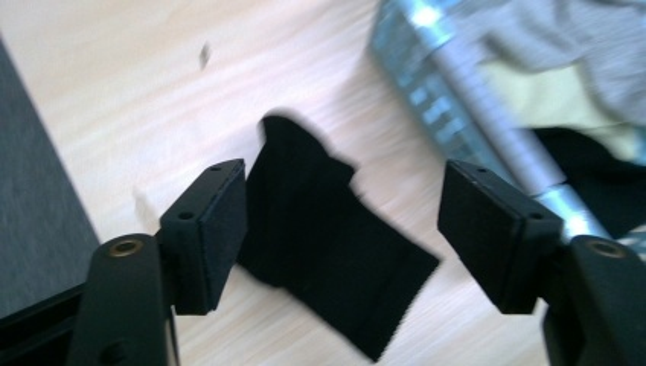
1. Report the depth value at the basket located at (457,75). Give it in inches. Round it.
6
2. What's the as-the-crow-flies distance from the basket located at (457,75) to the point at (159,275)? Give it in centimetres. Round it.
14
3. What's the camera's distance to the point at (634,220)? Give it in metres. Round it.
0.18
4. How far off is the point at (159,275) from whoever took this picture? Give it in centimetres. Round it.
6
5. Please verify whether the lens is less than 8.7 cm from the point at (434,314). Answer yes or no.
No
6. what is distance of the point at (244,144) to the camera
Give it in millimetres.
221
